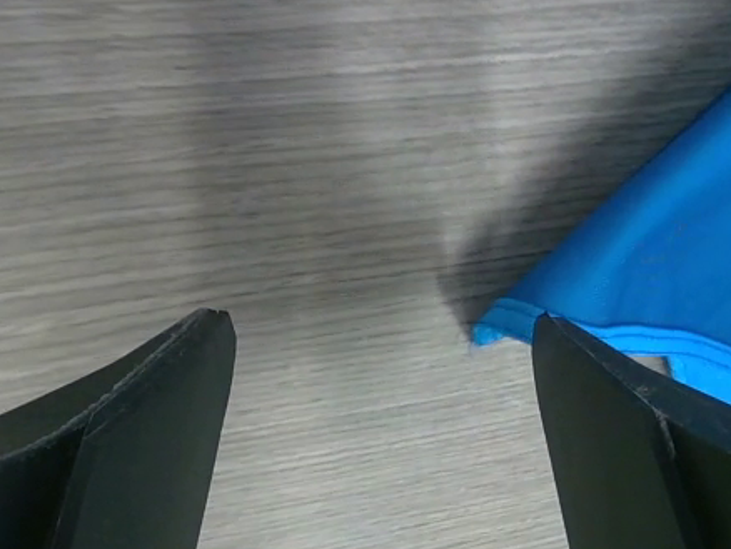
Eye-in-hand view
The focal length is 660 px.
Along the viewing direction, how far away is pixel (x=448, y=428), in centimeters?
It's about 19.6 centimeters away.
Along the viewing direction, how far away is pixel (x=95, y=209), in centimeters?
It's about 16.1 centimeters away.
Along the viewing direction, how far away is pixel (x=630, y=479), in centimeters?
It's about 9.1 centimeters away.
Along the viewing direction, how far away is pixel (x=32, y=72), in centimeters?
It's about 15.0 centimeters away.
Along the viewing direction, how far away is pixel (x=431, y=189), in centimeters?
It's about 17.4 centimeters away.
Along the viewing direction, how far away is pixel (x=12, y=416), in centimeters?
It's about 9.1 centimeters away.
